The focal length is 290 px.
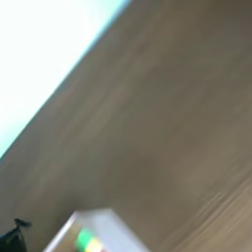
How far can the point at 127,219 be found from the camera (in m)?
0.51

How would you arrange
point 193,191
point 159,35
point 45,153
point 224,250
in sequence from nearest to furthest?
point 224,250 → point 193,191 → point 159,35 → point 45,153

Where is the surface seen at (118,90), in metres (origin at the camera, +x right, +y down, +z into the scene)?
(-0.012, -0.069, 0.568)

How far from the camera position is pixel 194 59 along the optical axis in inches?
19.81

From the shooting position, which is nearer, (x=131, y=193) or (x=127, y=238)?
(x=127, y=238)

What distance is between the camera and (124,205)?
51.4 centimetres

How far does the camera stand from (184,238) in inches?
17.71

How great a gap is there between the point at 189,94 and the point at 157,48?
0.12m

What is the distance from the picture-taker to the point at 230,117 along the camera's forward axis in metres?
0.45

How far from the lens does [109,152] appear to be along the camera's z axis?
55.0 cm

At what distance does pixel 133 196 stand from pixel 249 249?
0.689 ft

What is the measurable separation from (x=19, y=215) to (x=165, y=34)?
0.47 m

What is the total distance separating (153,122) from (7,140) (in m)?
0.34

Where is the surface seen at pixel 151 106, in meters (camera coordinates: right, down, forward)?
(0.048, -0.034, 0.527)

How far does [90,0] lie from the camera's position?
0.55 metres

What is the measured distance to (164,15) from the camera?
551 millimetres

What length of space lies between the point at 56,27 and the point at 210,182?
1.262 feet

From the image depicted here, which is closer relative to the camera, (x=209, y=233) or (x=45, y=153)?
(x=209, y=233)

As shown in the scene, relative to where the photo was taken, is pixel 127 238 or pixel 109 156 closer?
pixel 127 238

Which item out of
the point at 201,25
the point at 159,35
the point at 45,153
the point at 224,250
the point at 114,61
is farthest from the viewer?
the point at 45,153

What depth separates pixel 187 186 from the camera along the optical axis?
1.525ft

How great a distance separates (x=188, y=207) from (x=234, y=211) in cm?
7.4

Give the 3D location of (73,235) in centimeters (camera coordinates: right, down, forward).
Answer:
(-8.4, 17.8, 47.4)
